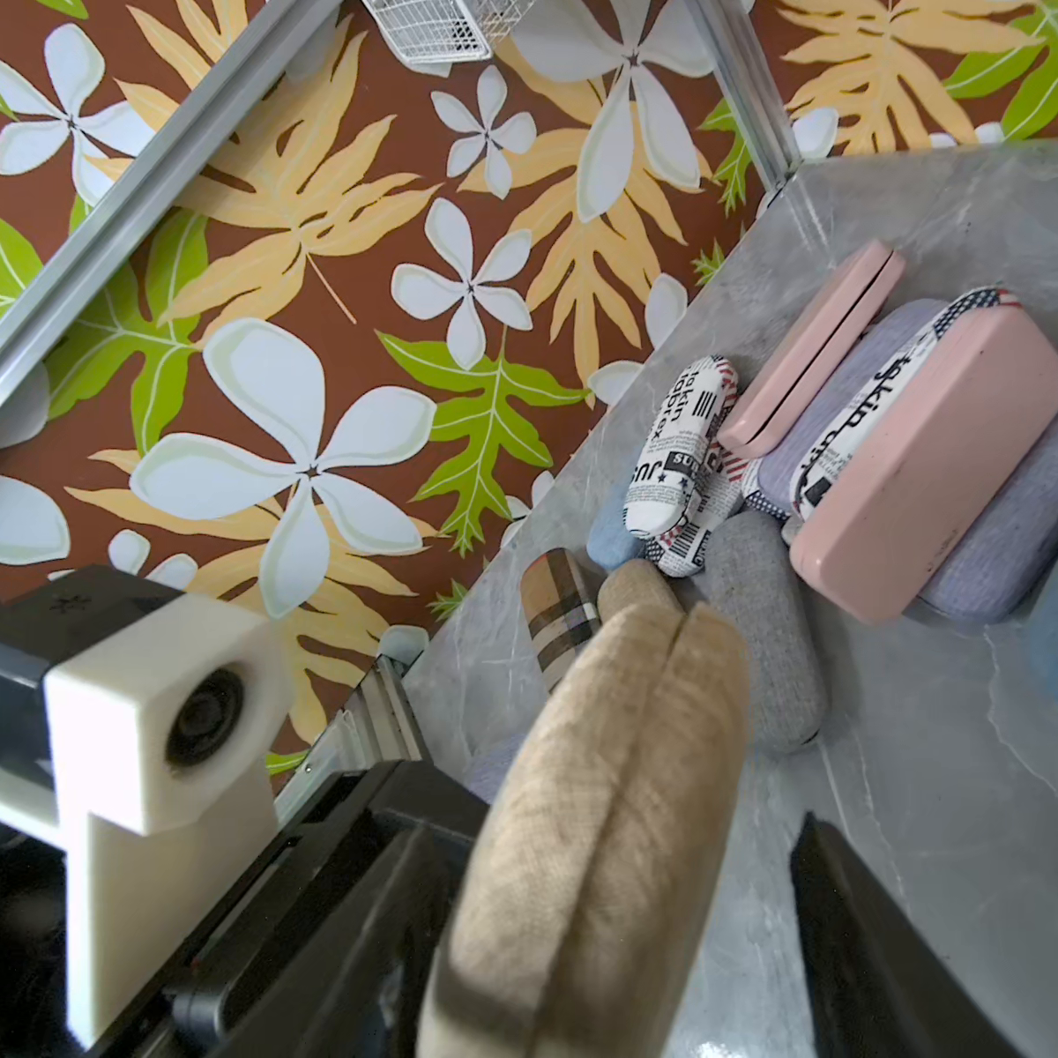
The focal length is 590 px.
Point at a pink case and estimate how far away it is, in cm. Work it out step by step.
Pixel: (935, 460)
Opposite edges: (881, 420), (988, 502)
Apparent size = sqrt((988 - 881)^2 + (502 - 420)^2) = 135 px
Actual size: about 7.4 cm
Distance = focal length * actual size / apparent size = 590 * 7.4 / 135 = 32.3 cm
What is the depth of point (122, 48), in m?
0.411
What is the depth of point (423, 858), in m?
0.093
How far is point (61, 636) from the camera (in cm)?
10.1
